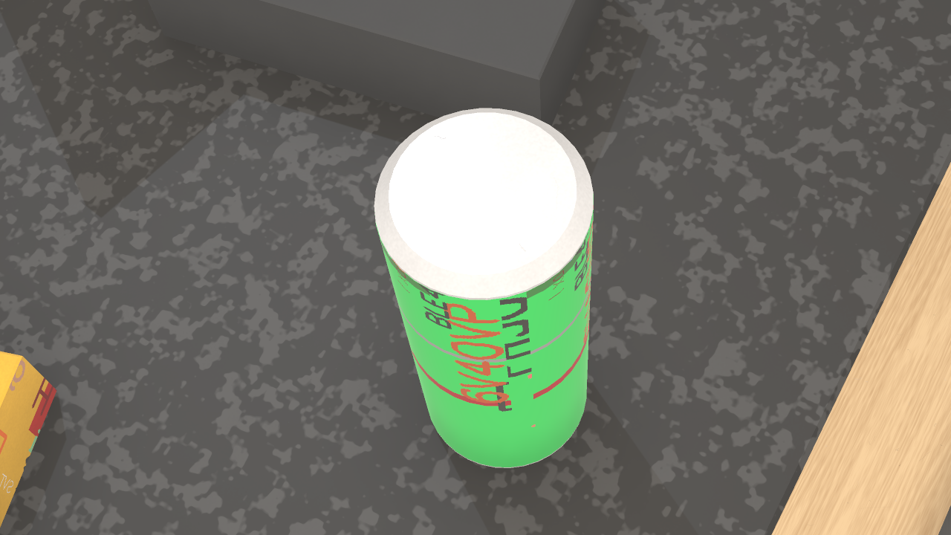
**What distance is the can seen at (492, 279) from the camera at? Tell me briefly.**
Roughly 0.286 meters from the viewpoint.

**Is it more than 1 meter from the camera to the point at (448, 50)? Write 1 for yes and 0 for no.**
0

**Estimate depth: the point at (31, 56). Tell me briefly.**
Estimated at 0.494 meters.

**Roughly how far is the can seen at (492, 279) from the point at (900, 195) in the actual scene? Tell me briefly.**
0.214 meters

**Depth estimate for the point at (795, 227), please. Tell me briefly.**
Close to 0.437 meters.

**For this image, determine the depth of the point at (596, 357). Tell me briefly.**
Roughly 0.419 meters from the viewpoint.

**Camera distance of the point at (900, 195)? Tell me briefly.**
Looks like 0.439 meters.

